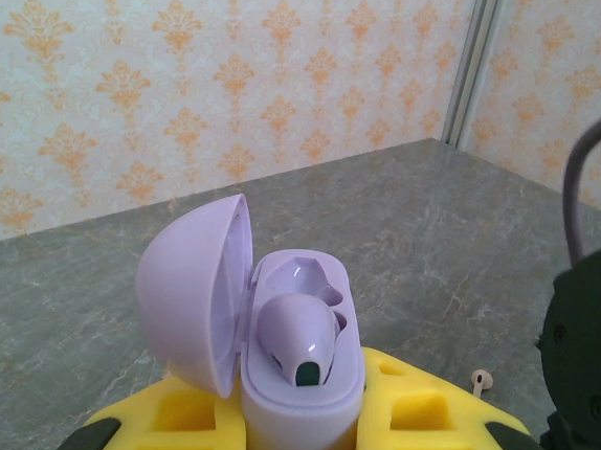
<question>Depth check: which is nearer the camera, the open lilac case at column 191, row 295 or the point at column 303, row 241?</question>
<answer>The open lilac case at column 191, row 295</answer>
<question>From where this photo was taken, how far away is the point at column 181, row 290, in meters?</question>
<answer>0.062 metres</answer>
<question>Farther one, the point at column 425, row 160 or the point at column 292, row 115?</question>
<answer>The point at column 425, row 160</answer>
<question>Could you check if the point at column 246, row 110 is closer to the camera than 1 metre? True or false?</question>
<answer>True</answer>
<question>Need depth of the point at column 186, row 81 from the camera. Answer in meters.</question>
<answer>0.513 metres</answer>
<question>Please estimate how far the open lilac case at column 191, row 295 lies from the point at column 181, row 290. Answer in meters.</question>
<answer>0.002 metres</answer>
